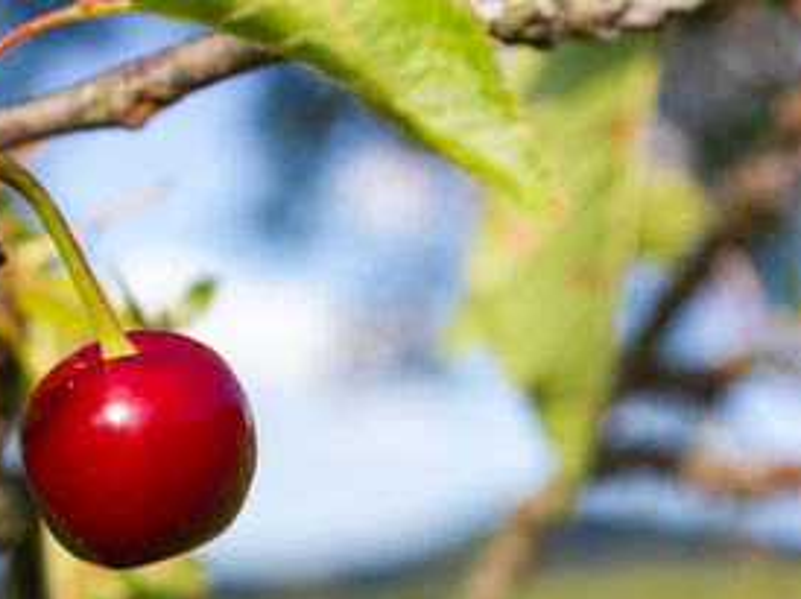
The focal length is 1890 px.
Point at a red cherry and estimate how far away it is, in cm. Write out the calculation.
Position in the image: (138, 451)
Edge pixels: (42, 515), (238, 384)
Size in pixels = sqrt((238 - 42)^2 + (515 - 384)^2) = 236 px
Physical size ≈ 2.1 cm
Distance from the camera = focal length * physical size / size in pixels = 1890 * 2.1 / 236 = 16.8 cm
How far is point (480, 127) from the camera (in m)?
0.160
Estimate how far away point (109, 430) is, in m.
0.166
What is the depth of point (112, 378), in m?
0.168
